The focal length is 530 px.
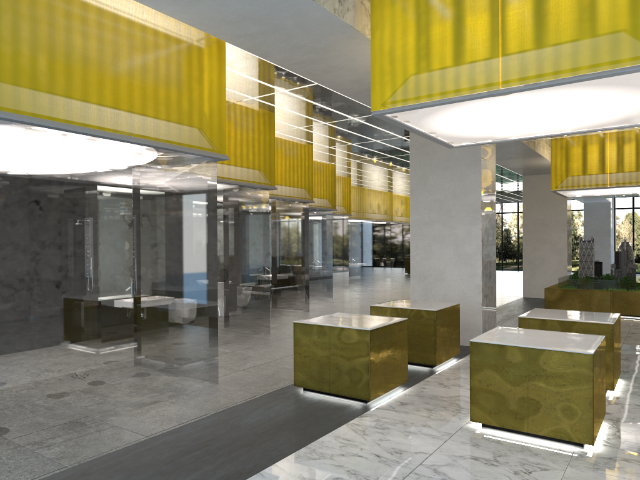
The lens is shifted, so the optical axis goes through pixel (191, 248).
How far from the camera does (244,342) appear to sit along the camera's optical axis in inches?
512

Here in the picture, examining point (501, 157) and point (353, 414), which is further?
point (501, 157)

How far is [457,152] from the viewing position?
41.3ft

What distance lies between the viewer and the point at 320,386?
8.35 m

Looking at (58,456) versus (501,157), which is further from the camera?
(501,157)

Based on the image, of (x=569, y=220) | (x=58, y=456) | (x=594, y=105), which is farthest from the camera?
(x=569, y=220)

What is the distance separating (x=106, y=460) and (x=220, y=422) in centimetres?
184

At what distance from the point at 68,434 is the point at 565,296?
18115mm

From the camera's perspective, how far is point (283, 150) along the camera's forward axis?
1745cm

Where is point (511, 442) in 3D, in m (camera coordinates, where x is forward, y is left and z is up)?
(6.44, -3.87, -2.34)

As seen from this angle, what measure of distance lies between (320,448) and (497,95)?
4.62m

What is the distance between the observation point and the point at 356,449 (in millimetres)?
6233

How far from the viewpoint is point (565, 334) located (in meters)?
7.27

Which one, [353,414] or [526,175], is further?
[526,175]

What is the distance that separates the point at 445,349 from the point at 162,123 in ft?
23.1

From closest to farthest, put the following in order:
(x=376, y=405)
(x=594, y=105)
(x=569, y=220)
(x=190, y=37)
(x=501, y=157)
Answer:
(x=594, y=105) → (x=376, y=405) → (x=190, y=37) → (x=501, y=157) → (x=569, y=220)

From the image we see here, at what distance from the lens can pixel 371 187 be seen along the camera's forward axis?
33.4 metres

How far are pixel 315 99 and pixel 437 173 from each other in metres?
3.44

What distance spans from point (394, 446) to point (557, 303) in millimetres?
15549

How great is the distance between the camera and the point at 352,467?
575 centimetres

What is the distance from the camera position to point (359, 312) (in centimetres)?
1853

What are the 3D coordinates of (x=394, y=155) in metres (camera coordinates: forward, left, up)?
(21.27, -8.16, 3.68)

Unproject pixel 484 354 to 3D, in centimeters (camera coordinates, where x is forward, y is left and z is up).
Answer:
(679, -374, -136)
